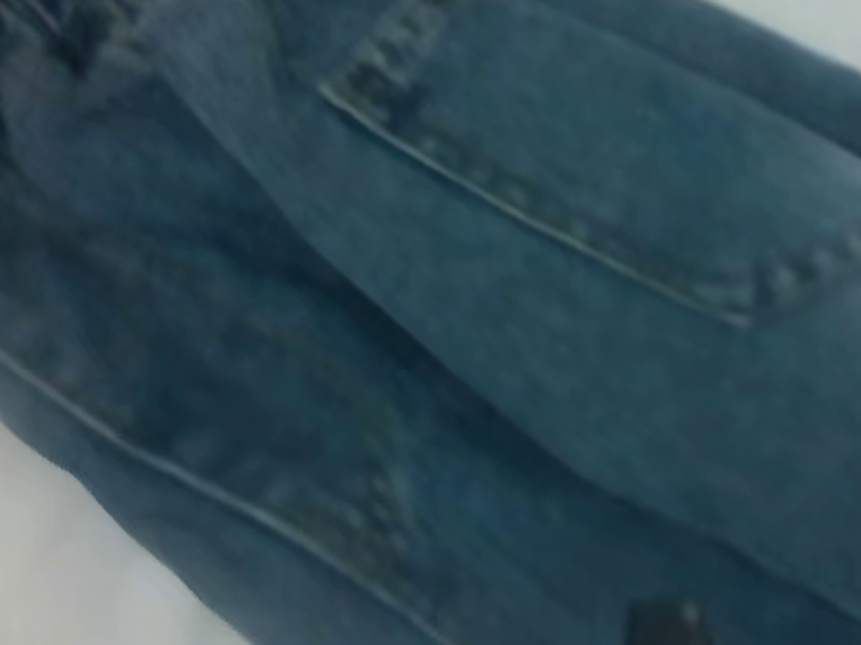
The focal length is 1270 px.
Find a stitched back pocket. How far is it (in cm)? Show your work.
Location: (619, 153)
Edges: (375, 32), (855, 272)
Apparent size = √((855 − 375)² + (272 − 32)²) = 537 px
Real size ≈ 13.6 cm
Depth = focal length × real size / apparent size = 1270 × 13.6 / 537 = 32.2 cm
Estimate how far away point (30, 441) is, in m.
0.296
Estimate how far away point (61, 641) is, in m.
0.282
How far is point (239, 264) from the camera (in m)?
0.305
